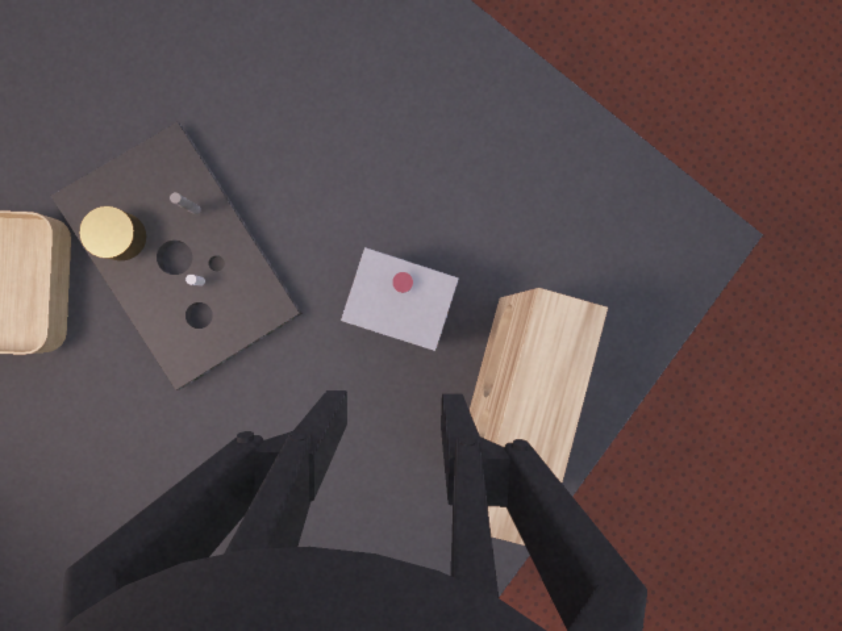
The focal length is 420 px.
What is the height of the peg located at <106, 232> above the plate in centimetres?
2.0 cm.
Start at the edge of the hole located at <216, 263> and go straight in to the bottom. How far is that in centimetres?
0.6 cm.
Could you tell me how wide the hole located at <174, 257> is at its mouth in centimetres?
3.3 cm.
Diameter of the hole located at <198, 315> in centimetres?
2.5 cm.
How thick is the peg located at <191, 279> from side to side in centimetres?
0.9 cm.
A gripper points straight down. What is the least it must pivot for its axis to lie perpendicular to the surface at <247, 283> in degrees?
0°.
